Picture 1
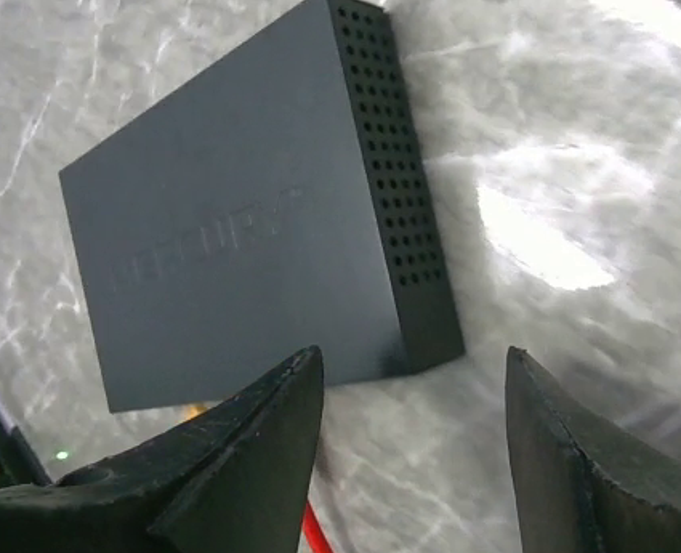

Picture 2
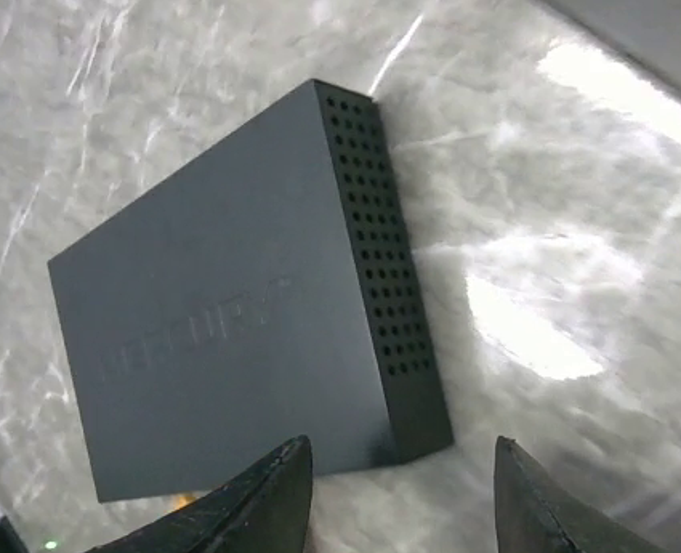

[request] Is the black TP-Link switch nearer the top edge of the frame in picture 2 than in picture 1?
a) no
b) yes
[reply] a
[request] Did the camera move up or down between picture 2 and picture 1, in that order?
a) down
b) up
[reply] a
